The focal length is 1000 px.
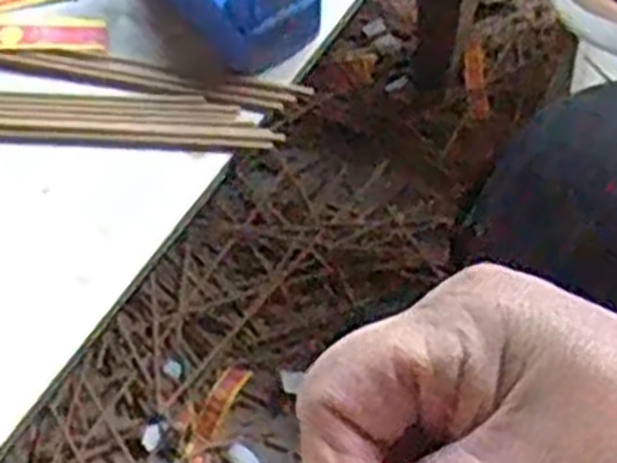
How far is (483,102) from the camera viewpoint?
3.171 ft

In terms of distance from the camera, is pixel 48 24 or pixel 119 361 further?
pixel 119 361

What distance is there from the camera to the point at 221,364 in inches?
33.38

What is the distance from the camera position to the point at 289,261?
2.899ft

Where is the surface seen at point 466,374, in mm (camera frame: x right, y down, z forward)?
(32, 29, 202)

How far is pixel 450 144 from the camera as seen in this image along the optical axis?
0.951 metres

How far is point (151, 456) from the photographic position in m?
0.804

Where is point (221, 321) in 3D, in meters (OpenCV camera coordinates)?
(-0.076, 0.079, 0.864)

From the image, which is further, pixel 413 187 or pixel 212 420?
pixel 413 187

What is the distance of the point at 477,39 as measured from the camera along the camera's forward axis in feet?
3.192

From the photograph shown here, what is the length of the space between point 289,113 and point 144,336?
0.248 meters

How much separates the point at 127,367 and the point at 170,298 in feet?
0.243

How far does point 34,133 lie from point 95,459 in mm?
425

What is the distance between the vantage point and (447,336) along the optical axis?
7.99 inches

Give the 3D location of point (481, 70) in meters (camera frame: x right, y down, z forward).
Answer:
(0.164, -0.152, 0.969)

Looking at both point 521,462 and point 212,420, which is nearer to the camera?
point 521,462

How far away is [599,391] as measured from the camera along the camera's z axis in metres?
0.200

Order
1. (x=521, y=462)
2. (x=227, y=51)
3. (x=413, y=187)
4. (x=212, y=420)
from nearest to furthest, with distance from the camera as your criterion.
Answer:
(x=521, y=462), (x=227, y=51), (x=212, y=420), (x=413, y=187)

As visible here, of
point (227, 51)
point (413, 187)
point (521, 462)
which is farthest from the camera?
point (413, 187)

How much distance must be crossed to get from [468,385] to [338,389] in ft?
0.087

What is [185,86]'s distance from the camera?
456mm

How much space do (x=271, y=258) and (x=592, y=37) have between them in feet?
1.153
